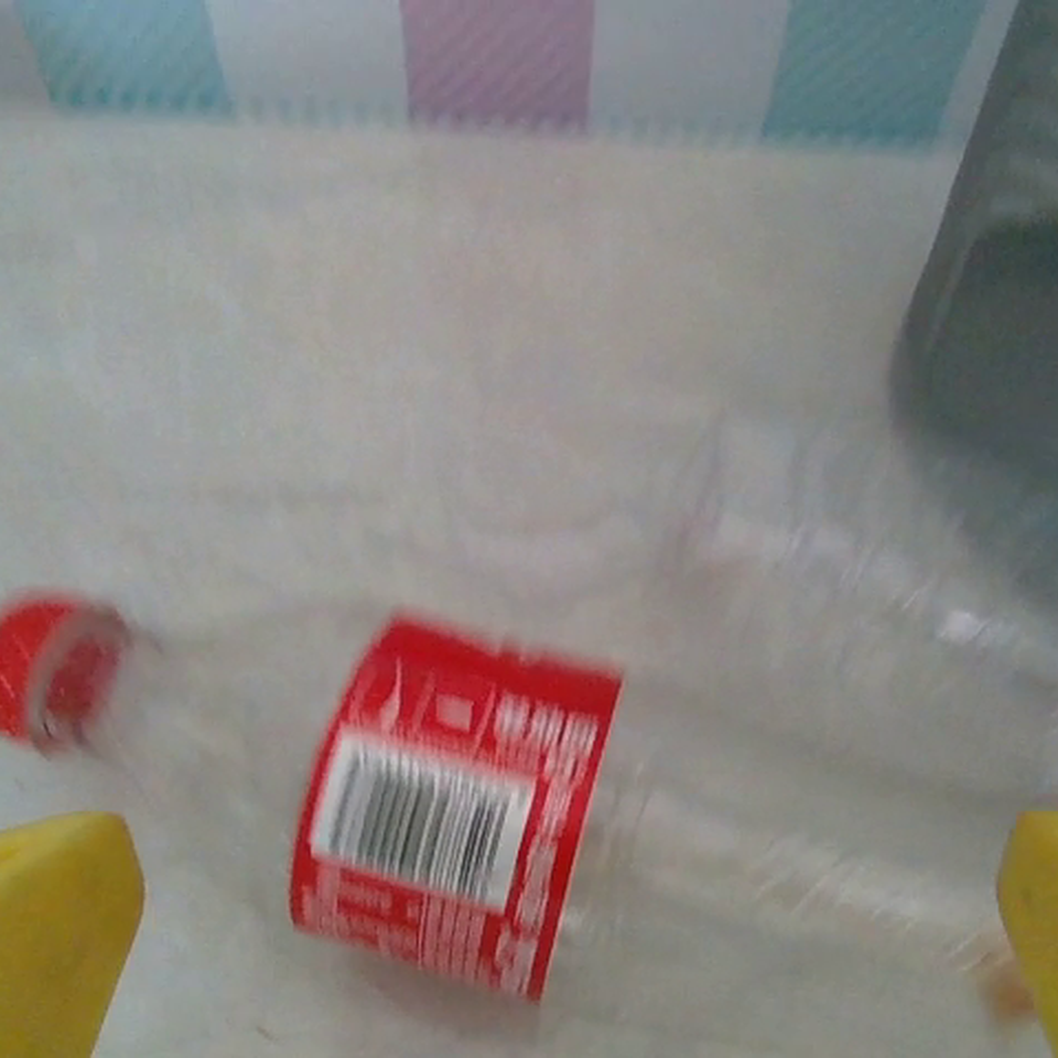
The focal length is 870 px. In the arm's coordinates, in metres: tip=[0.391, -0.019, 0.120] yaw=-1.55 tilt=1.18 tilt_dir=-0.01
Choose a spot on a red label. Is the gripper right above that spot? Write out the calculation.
Red label: at (446, 810)
Spot straight below the gripper: (545, 994)
Error right in the picture ≈ -0.017 m
Error up in the picture ≈ 0.023 m
Picture right, in the arm's axes = (cos(yaw), sin(yaw)) = (cos(-1.55), sin(-1.55)) = (0.021, -1.000)
Picture up, in the arm's axes = (-sin(yaw), cos(yaw)) = (1.000, 0.021)
Move = error right × picture right + error up × picture up = -0.017 × (0.021, -1.000) + 0.023 × (1.000, 0.021) = (0.023, 0.017) m
Goal = tip + move = (0.391, -0.019) + (0.023, 0.017) = (0.414, -0.002) m
Length of the move = √(0.023² + 0.017²) = 0.029 m
Lined up (within 0.02 m)? 0.029 ≥ 0.02, so no
